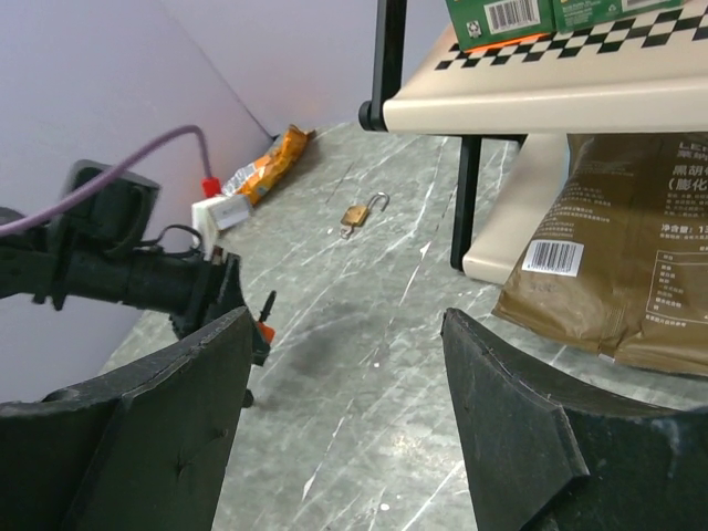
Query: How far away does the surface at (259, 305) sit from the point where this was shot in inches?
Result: It's about 25.3 in away.
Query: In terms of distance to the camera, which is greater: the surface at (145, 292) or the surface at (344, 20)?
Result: The surface at (344, 20) is further.
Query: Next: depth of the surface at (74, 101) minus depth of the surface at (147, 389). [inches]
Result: Around 24.6 in deeper.
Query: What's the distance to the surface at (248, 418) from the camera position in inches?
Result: Depth: 20.5 in.
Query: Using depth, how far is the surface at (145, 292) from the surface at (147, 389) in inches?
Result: About 14.1 in apart.
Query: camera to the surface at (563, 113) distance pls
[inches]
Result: 10.2 in or so.
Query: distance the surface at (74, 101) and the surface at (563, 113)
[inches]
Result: It comes to 29.9 in.
